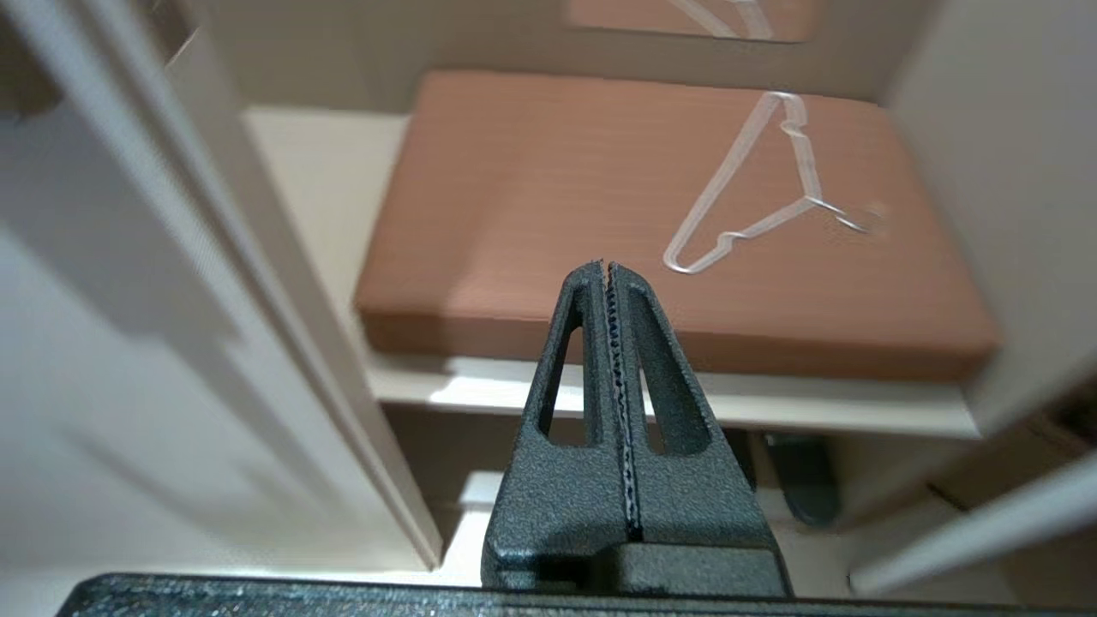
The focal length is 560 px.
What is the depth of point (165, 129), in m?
0.225
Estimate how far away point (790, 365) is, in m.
0.610
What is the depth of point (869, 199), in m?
0.687
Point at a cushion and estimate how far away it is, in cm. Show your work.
Pixel: (548, 206)
Edge pixels: (382, 209), (950, 242)
Span in pixels = √((950 − 382)² + (242 − 209)²) = 569 px
True span ≈ 67.4 cm
Depth = focal length × true span ÷ span in pixels = 560 × 67.4 ÷ 569 = 66.3 cm
